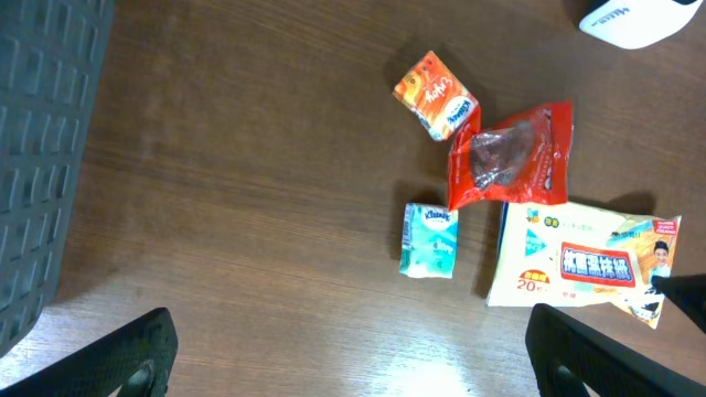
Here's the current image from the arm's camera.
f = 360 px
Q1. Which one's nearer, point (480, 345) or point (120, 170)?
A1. point (120, 170)

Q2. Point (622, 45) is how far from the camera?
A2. about 41.2 cm

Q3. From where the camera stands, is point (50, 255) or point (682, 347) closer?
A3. point (50, 255)

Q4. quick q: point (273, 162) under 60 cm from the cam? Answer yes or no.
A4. yes

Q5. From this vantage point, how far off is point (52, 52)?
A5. about 23.7 cm

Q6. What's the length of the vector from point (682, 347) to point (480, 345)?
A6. about 30.8 cm

